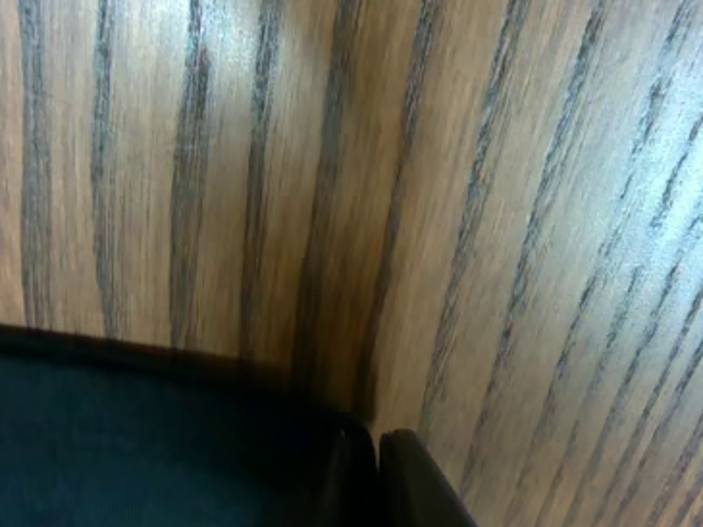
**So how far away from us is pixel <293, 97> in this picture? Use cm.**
8.1 centimeters or so.

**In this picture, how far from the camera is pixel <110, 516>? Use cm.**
That's 11.5 centimeters.

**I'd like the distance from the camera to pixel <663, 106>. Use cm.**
The depth is 7.9 centimeters.

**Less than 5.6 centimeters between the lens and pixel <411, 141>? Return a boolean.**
false

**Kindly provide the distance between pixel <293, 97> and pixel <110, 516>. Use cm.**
That's roughly 8.4 centimeters.

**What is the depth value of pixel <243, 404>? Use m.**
Pixel <243, 404> sits about 0.104 meters away.

